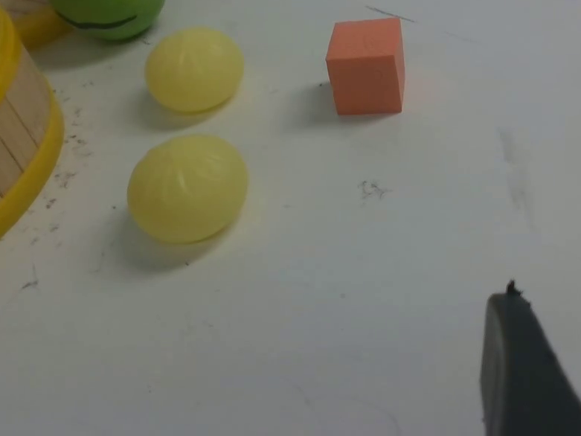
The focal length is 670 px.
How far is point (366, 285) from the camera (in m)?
0.273
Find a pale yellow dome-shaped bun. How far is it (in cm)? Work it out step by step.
Pixel: (189, 174)
Edge pixels: (133, 216), (243, 161)
Span in the image = √((243 − 133)² + (216 − 161)²) = 123 px
Actual span ≈ 5.4 cm
Distance from the camera = focal length × actual span ÷ span in the image = 670 × 5.4 ÷ 123 = 29.4 cm
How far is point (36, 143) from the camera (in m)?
0.355
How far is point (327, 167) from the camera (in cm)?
32.8
